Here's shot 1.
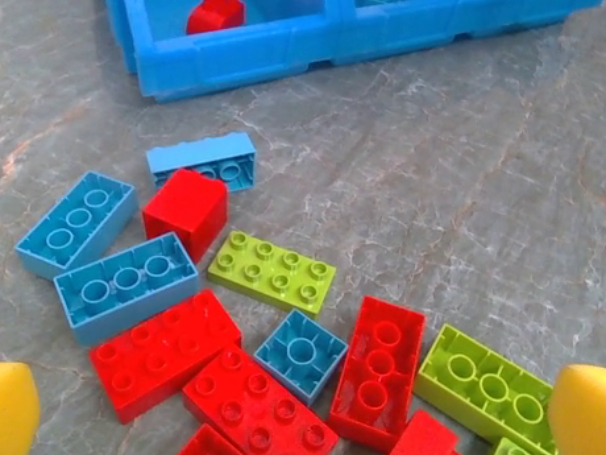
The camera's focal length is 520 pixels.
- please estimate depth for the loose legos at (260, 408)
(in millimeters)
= 223
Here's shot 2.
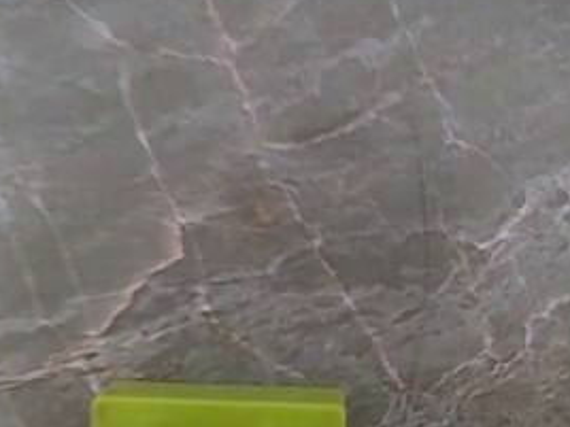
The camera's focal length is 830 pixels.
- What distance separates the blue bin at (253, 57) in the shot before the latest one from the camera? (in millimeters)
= 365
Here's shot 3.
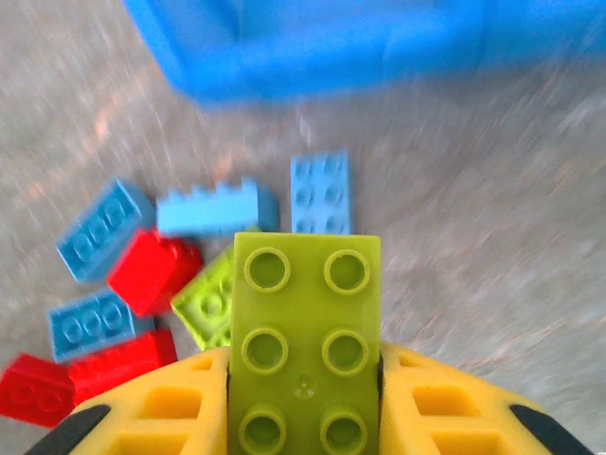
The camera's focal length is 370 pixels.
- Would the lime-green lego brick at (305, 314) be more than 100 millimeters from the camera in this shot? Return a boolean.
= False
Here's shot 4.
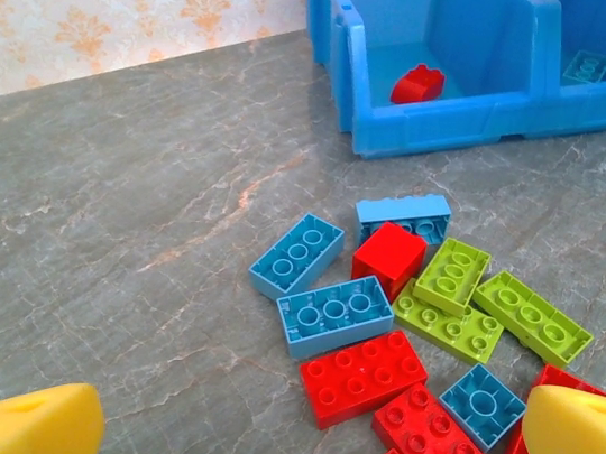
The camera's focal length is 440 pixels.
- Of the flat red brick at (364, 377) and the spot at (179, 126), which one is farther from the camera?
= spot at (179, 126)
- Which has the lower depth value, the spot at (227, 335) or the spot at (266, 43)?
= spot at (227, 335)
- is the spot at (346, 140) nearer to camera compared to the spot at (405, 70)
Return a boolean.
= True
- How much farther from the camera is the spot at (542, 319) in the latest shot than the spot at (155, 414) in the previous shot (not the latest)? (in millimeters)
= 196
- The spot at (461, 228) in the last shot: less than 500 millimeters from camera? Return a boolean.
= True
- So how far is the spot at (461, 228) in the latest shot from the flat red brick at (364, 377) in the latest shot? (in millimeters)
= 151
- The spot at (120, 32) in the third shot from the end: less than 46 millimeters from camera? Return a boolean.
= False
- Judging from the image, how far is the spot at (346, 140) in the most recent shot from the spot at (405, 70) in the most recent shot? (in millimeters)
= 144
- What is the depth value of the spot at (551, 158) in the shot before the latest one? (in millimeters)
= 186
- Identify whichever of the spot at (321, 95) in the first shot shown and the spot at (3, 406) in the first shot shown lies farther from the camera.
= spot at (321, 95) in the first shot shown
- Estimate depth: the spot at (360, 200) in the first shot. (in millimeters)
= 337
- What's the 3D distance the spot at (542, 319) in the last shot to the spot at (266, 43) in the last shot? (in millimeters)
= 452
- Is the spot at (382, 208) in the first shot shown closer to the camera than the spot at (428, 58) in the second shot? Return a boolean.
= False
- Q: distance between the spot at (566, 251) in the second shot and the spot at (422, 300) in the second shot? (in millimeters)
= 19
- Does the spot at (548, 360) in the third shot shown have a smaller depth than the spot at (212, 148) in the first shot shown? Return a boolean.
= True
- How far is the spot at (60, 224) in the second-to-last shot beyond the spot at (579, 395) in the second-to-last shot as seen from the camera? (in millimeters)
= 106
